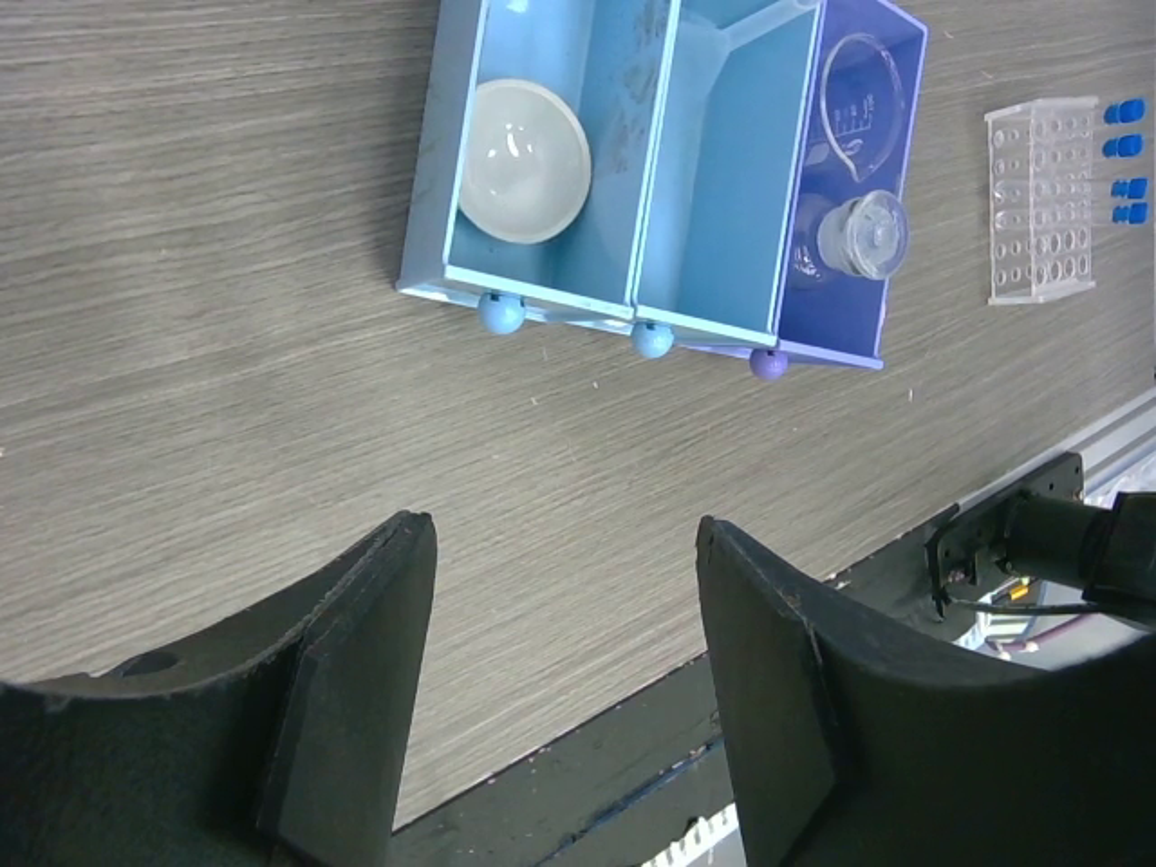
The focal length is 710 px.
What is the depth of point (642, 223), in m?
0.264
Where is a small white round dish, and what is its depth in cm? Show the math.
Location: (528, 149)
Edges: (517, 243), (539, 86)
Apparent span = √((539 − 517)² + (243 − 86)²) = 159 px
Real span ≈ 6.5 cm
Depth = focal length × real span / apparent span = 710 × 6.5 / 159 = 29.0 cm
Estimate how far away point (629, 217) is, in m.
0.269
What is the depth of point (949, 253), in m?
0.484
